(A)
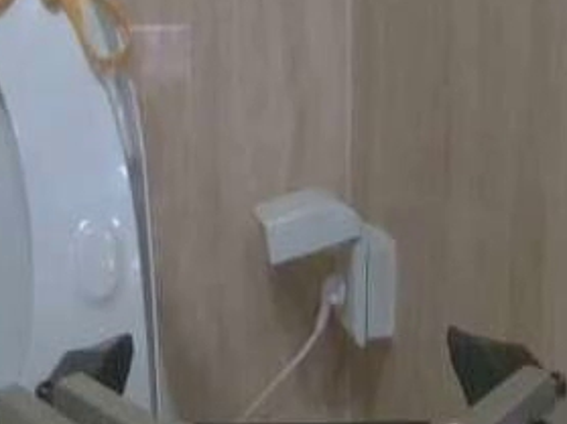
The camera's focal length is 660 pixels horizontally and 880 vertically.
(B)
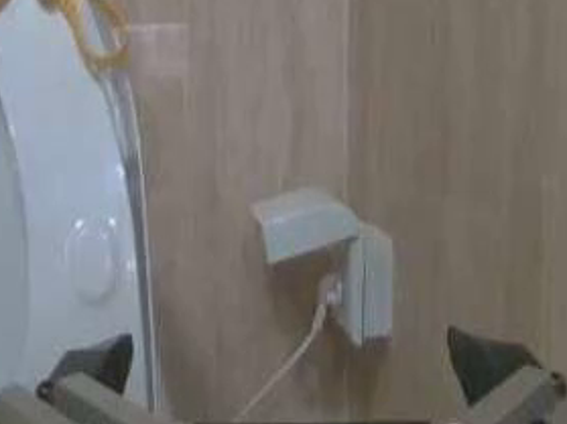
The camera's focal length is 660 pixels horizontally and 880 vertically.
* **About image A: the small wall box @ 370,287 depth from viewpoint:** 76.1cm
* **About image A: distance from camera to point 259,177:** 84.2cm
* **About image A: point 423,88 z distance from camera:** 71.1cm
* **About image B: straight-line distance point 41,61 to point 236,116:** 35.0cm
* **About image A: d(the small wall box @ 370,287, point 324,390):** 15.6cm
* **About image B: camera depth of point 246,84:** 83.8cm
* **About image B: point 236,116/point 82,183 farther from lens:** Point 236,116
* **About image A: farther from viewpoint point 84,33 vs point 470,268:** Point 470,268
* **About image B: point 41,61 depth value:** 51.0cm
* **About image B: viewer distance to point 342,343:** 86.1cm
